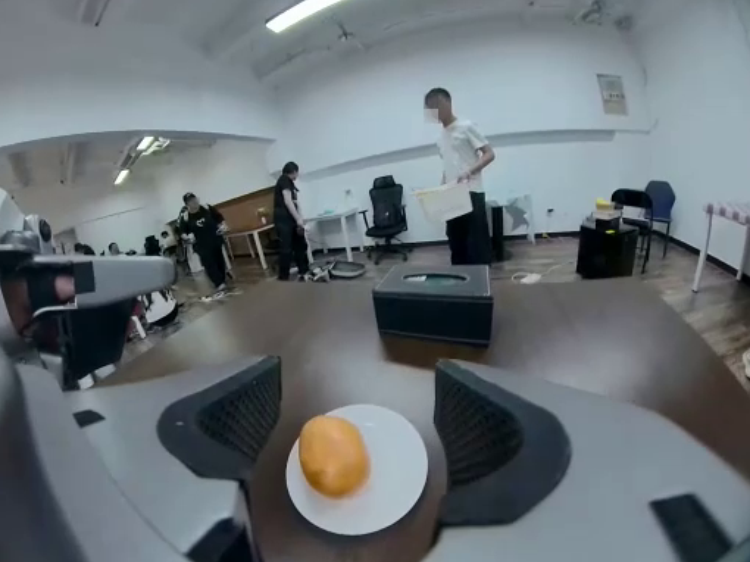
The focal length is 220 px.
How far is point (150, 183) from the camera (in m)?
6.114
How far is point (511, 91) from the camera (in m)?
2.308
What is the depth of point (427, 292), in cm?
36.7
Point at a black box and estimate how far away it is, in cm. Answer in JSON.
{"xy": [433, 303], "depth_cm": 36.3}
